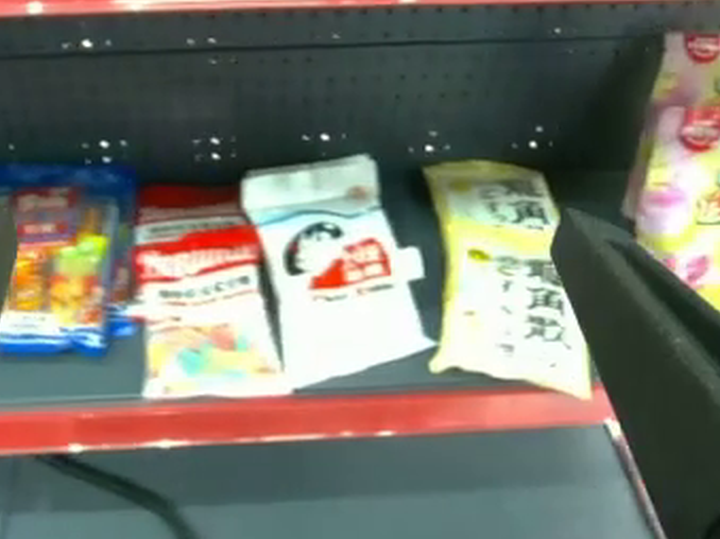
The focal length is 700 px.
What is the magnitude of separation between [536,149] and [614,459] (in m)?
0.50

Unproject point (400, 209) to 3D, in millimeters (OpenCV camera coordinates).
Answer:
(41, -67, 792)

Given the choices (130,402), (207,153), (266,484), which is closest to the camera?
(130,402)

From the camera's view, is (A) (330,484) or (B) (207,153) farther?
(A) (330,484)

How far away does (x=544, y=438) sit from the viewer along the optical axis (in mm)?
1081

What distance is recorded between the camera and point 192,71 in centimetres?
67.9

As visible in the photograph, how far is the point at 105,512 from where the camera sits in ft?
2.93

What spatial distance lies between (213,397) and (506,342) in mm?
265

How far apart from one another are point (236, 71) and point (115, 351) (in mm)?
304

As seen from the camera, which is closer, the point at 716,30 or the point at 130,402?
the point at 130,402

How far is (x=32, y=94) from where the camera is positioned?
65.8 centimetres

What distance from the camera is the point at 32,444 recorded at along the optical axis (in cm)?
56.0

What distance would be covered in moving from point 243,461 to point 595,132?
0.62 m

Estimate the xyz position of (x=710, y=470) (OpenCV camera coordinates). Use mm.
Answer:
(42, 25, 95)

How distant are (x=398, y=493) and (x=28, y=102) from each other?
0.70 meters

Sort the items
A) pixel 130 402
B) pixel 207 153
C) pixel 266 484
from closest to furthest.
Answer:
1. pixel 130 402
2. pixel 207 153
3. pixel 266 484

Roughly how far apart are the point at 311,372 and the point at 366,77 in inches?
12.32

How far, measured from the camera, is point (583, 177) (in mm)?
867

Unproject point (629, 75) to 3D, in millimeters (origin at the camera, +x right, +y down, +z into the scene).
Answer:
(280, -206, 795)

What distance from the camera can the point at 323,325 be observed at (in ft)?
2.08

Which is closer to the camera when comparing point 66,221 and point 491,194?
point 66,221

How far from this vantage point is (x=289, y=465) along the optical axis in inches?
38.99

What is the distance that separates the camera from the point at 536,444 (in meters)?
1.07
